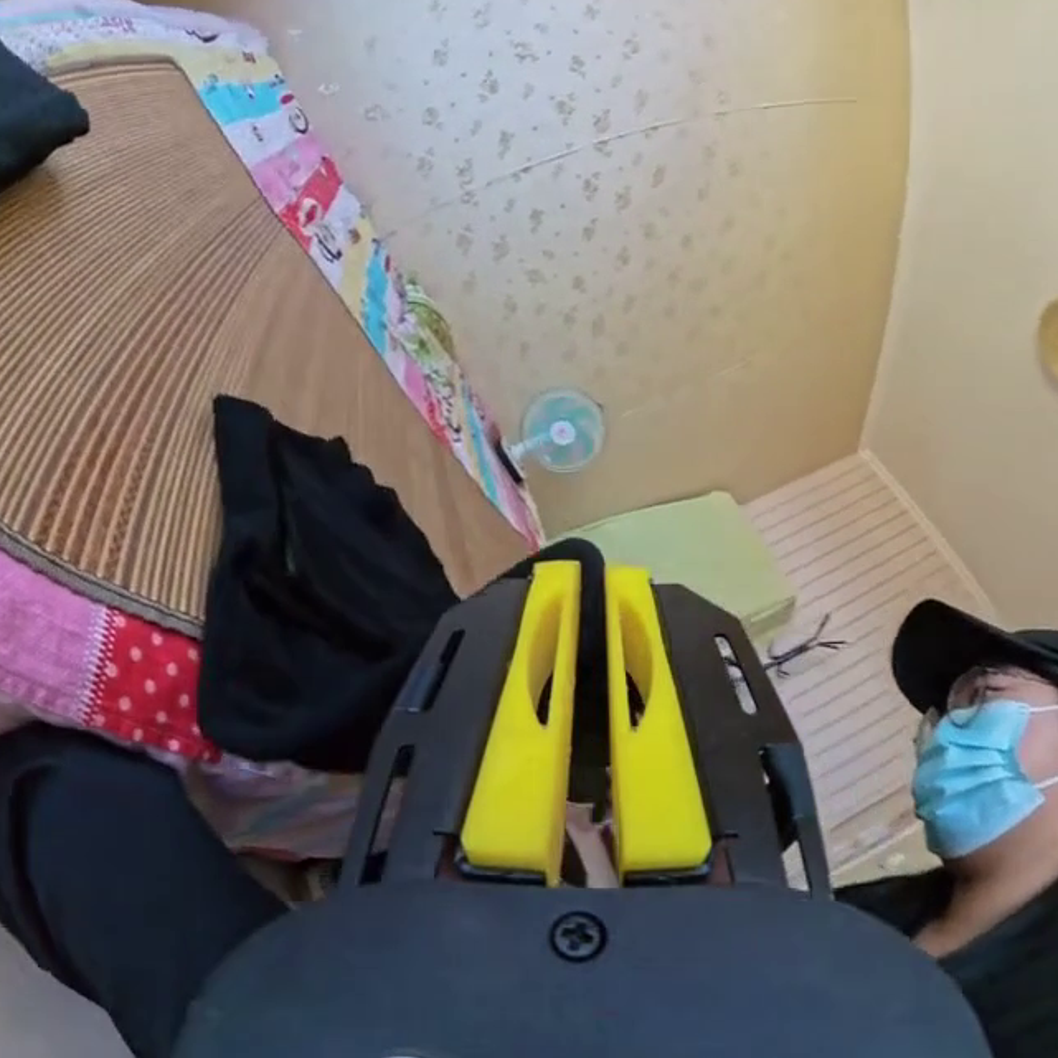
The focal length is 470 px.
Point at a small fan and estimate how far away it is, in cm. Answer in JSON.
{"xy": [562, 428], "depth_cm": 191.4}
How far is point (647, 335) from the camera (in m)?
2.004
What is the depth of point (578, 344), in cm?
191.6
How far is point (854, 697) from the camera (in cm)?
269.3
